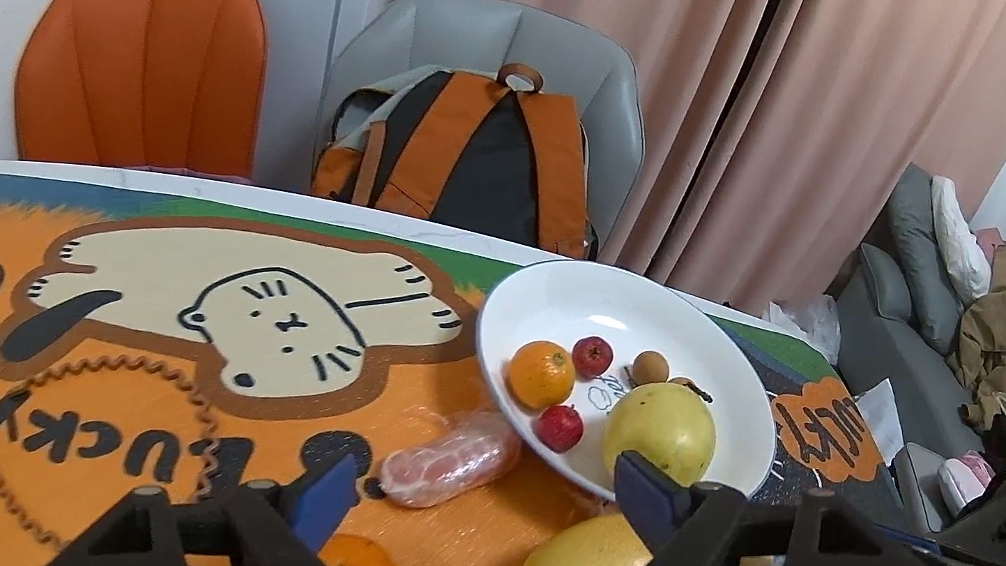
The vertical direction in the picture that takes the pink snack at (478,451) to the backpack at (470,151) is up.
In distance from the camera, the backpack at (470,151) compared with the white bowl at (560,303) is farther.
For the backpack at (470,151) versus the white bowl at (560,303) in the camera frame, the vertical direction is up.
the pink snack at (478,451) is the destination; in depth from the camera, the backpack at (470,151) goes closer
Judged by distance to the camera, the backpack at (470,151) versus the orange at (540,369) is farther.
